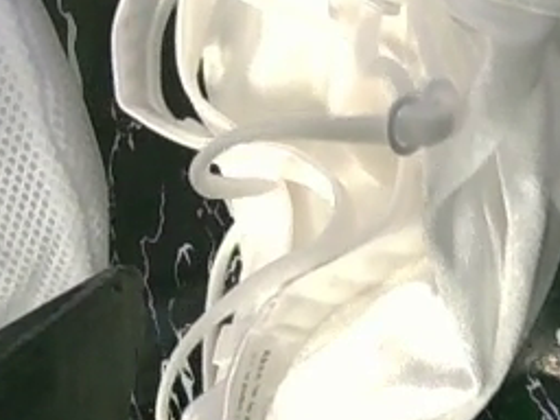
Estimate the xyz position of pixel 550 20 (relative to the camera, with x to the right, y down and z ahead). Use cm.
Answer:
(4.4, -3.1, 13.4)

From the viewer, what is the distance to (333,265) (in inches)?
6.70

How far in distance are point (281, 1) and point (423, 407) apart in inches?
3.32

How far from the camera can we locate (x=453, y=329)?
140 millimetres

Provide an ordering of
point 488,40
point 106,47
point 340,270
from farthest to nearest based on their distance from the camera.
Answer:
point 106,47
point 340,270
point 488,40

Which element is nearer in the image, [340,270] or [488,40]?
[488,40]

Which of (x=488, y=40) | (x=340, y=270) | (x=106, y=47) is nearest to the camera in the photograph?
(x=488, y=40)

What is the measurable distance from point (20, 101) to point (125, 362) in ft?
0.572

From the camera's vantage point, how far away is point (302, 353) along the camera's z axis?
178mm

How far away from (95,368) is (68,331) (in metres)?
0.011

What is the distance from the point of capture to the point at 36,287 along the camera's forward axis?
31.7 cm

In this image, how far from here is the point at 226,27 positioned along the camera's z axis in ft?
0.607

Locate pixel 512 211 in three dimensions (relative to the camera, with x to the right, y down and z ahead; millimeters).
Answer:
(38, 0, 135)

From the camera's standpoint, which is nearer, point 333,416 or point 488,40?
point 488,40

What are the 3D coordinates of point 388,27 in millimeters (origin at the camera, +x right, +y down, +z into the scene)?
(20, -33, 154)

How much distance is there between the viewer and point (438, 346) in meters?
0.147

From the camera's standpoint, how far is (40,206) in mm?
301

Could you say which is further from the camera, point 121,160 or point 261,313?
point 121,160

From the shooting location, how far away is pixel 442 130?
0.136 m

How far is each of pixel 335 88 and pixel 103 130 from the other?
20.6 cm

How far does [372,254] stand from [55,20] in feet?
0.776

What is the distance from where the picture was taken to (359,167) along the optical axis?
164mm
